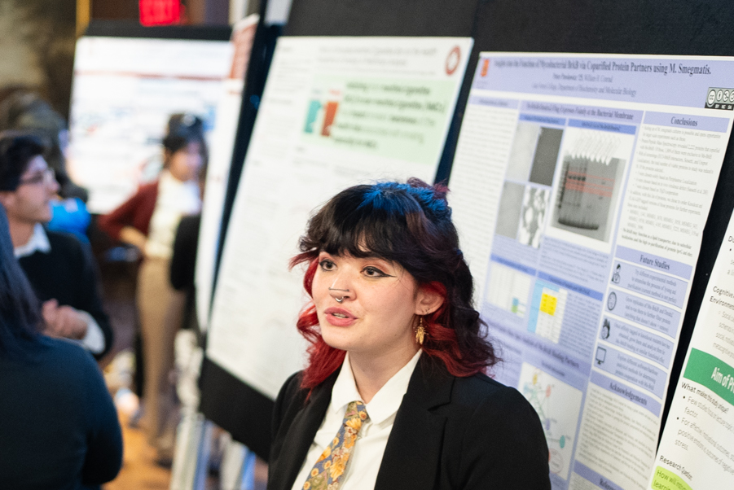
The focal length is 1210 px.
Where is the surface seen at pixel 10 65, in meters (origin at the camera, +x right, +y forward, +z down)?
(-3.66, 12.37, -1.86)

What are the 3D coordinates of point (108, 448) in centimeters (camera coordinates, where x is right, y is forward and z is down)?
(-50, 231, 39)

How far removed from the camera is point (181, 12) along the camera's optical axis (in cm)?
836

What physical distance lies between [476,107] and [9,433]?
1.06m

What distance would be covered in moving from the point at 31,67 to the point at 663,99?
37.5 ft

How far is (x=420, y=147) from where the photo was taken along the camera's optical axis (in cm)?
254

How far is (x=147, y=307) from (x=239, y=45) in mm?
2928

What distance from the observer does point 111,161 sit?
7277 mm

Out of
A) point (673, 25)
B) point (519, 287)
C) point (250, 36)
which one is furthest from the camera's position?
point (250, 36)

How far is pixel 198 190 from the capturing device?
6.14 meters

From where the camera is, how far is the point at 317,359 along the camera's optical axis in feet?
6.39

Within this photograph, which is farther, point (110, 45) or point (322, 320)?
point (110, 45)

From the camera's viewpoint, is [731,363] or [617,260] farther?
[617,260]

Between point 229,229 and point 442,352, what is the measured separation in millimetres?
1622

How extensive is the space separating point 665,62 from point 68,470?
122cm

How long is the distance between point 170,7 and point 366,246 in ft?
21.0

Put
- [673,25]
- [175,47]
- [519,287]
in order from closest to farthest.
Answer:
[673,25]
[519,287]
[175,47]

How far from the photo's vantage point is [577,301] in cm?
193

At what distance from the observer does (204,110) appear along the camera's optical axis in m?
6.96

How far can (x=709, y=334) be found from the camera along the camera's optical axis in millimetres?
1480

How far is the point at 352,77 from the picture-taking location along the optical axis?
2.86 m

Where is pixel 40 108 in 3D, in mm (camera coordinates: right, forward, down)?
(-1629, 6000, -686)
